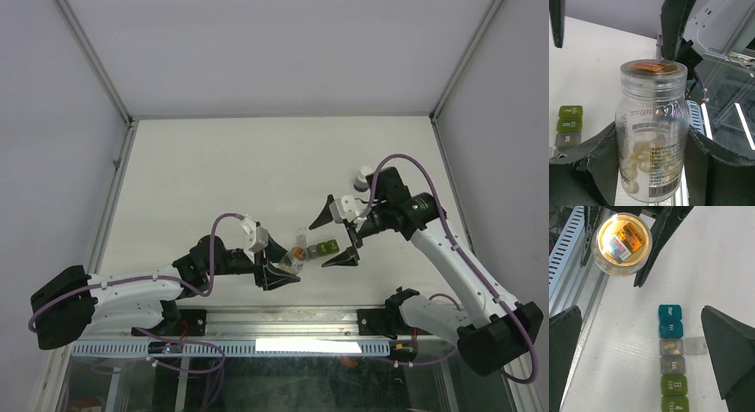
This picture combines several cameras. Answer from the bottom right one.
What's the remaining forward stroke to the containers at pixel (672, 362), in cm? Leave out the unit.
3.4
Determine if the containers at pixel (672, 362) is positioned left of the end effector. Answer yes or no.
No.
